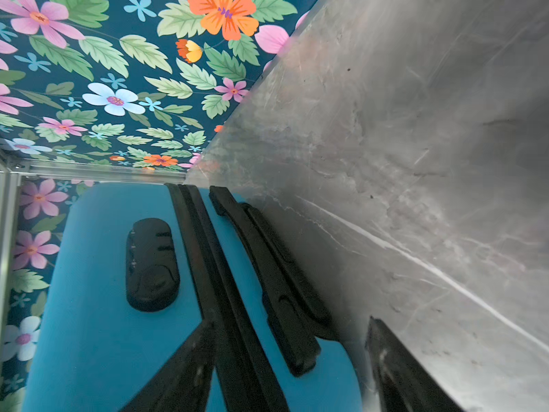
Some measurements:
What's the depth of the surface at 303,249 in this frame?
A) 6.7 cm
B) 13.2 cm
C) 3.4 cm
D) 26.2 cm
D
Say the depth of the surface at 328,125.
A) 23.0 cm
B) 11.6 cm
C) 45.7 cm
A
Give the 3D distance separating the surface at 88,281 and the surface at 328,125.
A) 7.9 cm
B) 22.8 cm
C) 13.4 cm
B
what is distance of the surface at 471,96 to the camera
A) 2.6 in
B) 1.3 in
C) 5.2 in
C
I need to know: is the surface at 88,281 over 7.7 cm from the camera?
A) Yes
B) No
A
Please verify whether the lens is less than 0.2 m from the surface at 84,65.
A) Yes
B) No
B
